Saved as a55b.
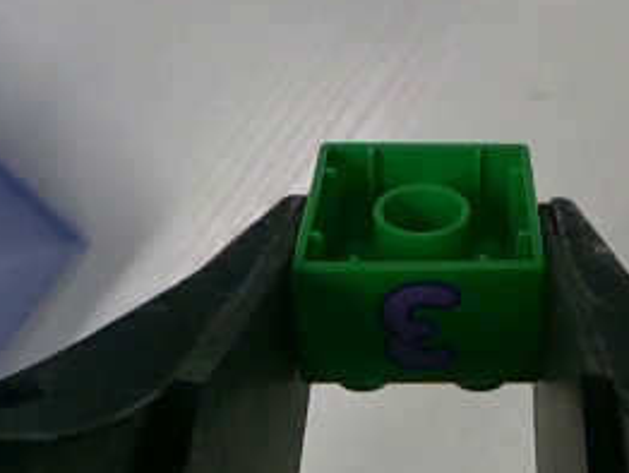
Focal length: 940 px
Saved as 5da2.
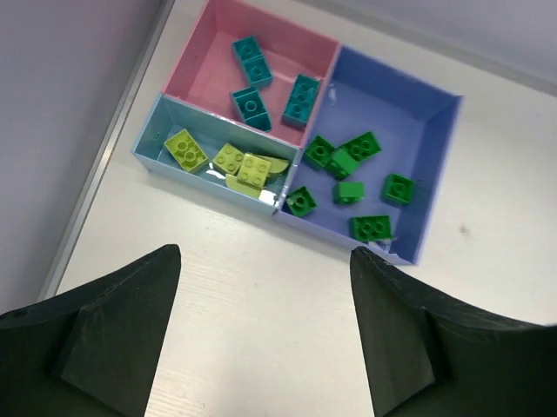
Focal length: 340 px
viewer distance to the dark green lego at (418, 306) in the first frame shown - 11.9 centimeters.
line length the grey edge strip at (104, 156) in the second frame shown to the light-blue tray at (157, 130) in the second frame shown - 9.1 centimeters.
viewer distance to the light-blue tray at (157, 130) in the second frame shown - 39.0 centimeters.
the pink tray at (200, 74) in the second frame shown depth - 45.2 centimeters.
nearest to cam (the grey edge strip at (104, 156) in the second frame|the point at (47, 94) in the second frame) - The point at (47, 94) in the second frame.
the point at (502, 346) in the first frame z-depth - 12.1 centimeters.
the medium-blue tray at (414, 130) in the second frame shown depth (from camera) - 48.0 centimeters.
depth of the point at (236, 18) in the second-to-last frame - 31.5 centimeters.
